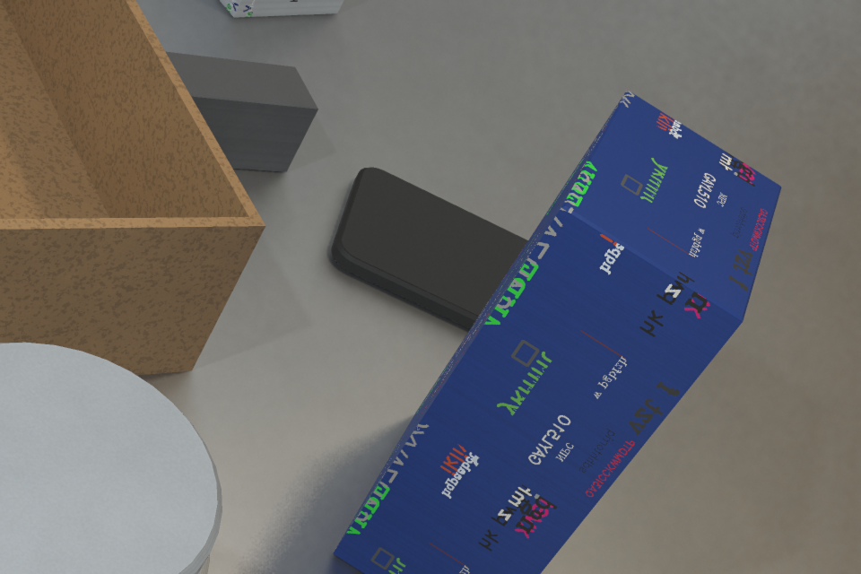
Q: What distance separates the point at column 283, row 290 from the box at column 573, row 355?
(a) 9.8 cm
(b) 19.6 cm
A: b
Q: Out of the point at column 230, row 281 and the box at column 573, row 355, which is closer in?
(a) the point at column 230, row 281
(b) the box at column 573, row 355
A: b
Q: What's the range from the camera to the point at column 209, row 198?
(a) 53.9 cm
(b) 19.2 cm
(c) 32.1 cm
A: a
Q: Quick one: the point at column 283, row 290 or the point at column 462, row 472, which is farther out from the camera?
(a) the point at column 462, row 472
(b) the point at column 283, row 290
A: b
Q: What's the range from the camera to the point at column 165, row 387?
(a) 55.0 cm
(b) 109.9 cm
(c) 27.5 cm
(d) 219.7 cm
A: a
